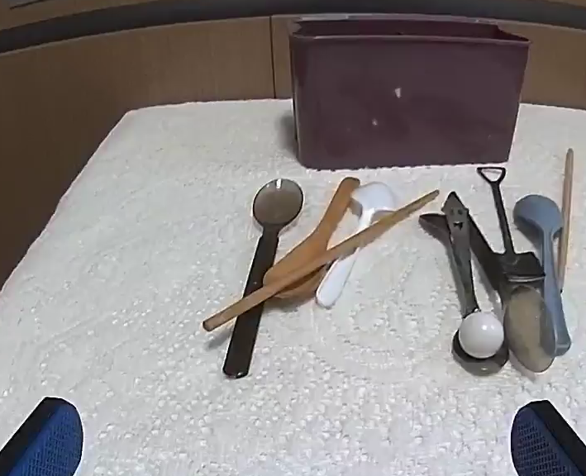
### Is the spot at pixel (87,252) further back in the scene than the spot at pixel (30,340)?
Yes

### Estimate the distance from the camera to the spot at pixel (94,7).
48.6cm

### Tell me the distance from the camera to the spot at pixel (326,74).
34.5cm

### What depth would a depth sensor at the camera report for the spot at pixel (84,180)?
39.7cm

### From the camera, how far is the spot at pixel (83,223)?
34.0cm

### What's the camera depth reading for the spot at pixel (472,148)?
38.6cm

